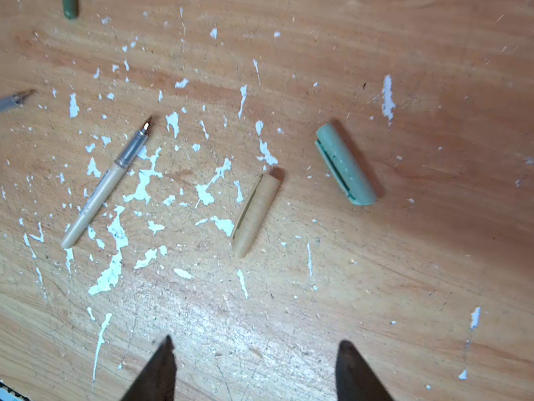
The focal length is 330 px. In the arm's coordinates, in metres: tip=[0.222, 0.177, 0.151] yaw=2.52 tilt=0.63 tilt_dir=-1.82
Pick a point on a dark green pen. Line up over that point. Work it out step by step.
Dark green pen: at (70, 3)
Spot straight below the gripper: (303, 273)
Offset right in the image: about -0.194 m
Offset up in the image: about 0.209 m
Image right, in the arm's axes = (cos(yaw), sin(yaw)) = (cos(2.52), sin(2.52)) = (-0.813, 0.582)
Image up, in the arm's axes = (-sin(yaw), cos(yaw)) = (-0.582, -0.813)
Move = offset right * image right + offset up * image up = -0.194 * (-0.813, 0.582) + 0.209 * (-0.582, -0.813) = (0.036, -0.283) m
New position = tip + move = (0.222, 0.177) + (0.036, -0.283) = (0.258, -0.106) m
Length of the move = sqrt(0.036^2 + (-0.283)^2) = 0.285 m
Already lined up (within 0.02 m)? 0.285 >= 0.02, so no
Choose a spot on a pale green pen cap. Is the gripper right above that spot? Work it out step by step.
Pale green pen cap: at (348, 175)
Spot straight below the gripper: (303, 273)
Offset right in the image: about 0.033 m
Offset up in the image: about 0.062 m
Image right, in the arm's axes = (cos(yaw), sin(yaw)) = (cos(2.52), sin(2.52)) = (-0.813, 0.582)
Image up, in the arm's axes = (-sin(yaw), cos(yaw)) = (-0.582, -0.813)
Move = offset right * image right + offset up * image up = 0.033 * (-0.813, 0.582) + 0.062 * (-0.582, -0.813) = (-0.063, -0.031) m
New position = tip + move = (0.222, 0.177) + (-0.063, -0.031) = (0.159, 0.146) m
Length of the move = sqrt((-0.063)^2 + (-0.031)^2) = 0.070 m
Lined up (within 0.02 m)? 0.070 >= 0.02, so no
